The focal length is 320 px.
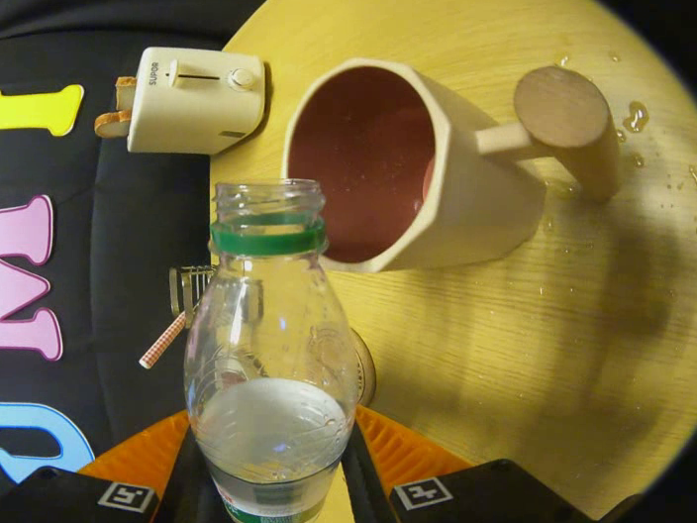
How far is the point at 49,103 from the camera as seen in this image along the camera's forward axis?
40.6 centimetres

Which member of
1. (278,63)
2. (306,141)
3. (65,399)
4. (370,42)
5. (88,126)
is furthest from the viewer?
(88,126)

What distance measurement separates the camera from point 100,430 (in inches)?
17.39

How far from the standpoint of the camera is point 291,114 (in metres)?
0.331

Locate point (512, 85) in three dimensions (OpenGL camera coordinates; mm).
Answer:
(100, 112, -139)

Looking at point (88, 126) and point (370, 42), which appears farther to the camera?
point (88, 126)

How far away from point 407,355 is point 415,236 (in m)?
0.160

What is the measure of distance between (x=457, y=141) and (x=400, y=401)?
21.5 centimetres

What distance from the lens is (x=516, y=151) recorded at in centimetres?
8.2

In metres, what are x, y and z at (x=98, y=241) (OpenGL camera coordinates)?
(-0.472, 0.053, -0.487)

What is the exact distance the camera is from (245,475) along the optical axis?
0.084 metres

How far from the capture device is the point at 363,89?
0.106m

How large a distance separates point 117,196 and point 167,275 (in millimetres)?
219

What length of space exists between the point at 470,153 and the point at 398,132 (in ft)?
0.213

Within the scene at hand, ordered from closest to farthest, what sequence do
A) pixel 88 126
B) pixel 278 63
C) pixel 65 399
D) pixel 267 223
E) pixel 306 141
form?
pixel 267 223 < pixel 306 141 < pixel 278 63 < pixel 65 399 < pixel 88 126

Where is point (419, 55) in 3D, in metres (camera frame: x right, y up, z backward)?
(0.061, 0.166, -0.183)

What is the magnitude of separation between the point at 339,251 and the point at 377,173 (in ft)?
0.195

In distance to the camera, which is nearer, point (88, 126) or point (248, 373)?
point (248, 373)

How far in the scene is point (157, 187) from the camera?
22.31 inches

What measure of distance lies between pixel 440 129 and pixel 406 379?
0.202m

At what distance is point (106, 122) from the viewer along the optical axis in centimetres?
29.3

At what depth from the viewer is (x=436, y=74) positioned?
0.584 feet
